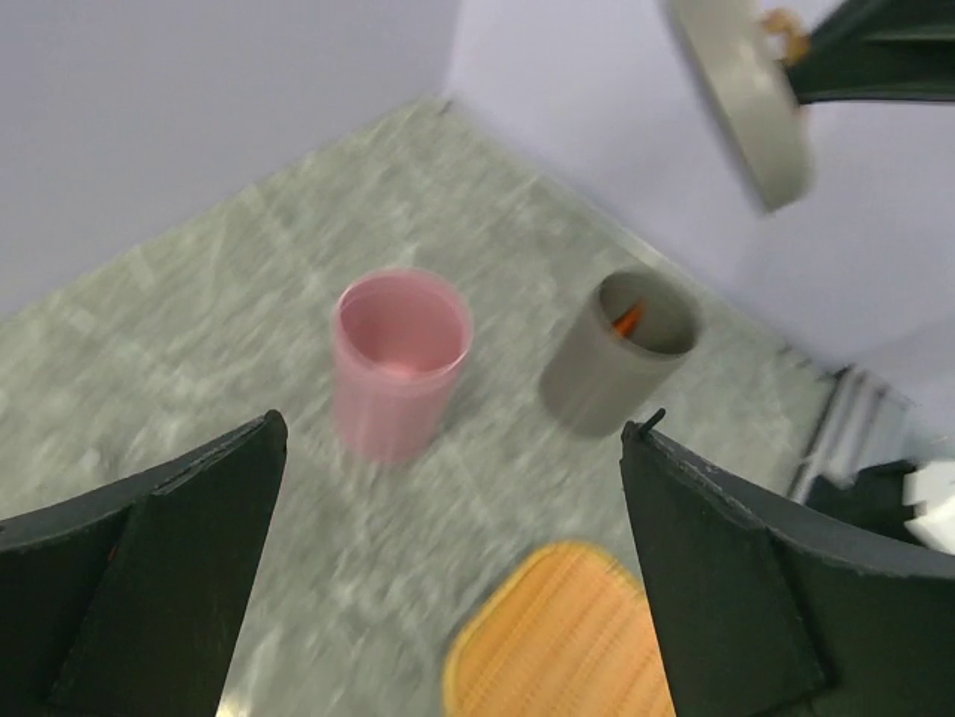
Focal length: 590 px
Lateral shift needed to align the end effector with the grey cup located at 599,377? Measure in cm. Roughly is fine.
12 centimeters right.

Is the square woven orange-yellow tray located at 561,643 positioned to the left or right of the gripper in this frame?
Right.

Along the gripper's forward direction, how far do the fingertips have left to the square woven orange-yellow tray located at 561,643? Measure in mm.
About 51 millimeters.

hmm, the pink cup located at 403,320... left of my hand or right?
Left.

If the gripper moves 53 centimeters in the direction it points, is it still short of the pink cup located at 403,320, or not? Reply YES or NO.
NO.

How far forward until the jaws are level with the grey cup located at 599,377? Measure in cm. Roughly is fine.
About 25 centimeters.

